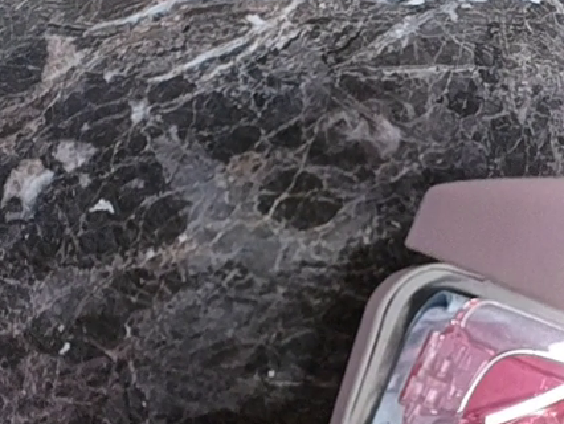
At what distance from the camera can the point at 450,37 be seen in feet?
0.405

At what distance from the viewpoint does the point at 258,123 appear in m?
0.112

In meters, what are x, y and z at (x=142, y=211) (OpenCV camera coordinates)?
(-0.033, 0.000, 0.106)

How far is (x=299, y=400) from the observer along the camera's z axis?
102 millimetres

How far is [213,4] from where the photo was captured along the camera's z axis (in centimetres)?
11.7

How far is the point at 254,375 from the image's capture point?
4.03 inches

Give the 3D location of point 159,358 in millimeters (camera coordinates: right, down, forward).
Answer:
(-29, 34, 101)

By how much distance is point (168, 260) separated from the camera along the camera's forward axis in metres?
0.105

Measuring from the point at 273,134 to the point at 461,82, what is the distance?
0.189 ft

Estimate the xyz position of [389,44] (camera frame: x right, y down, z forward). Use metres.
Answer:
(0.030, -0.048, 0.120)

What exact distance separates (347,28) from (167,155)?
6.0cm

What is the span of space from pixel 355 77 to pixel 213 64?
1.48 inches

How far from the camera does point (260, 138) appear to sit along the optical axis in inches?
4.40

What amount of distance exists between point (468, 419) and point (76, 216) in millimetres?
109

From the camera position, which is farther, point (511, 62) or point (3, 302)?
point (511, 62)

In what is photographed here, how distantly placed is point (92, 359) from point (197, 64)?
7.8 cm

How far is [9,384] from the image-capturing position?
0.311ft

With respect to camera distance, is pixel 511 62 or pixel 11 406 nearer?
pixel 11 406

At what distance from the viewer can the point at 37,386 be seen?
9.6cm

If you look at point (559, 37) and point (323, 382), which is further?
point (559, 37)

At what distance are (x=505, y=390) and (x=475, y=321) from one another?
0.021m
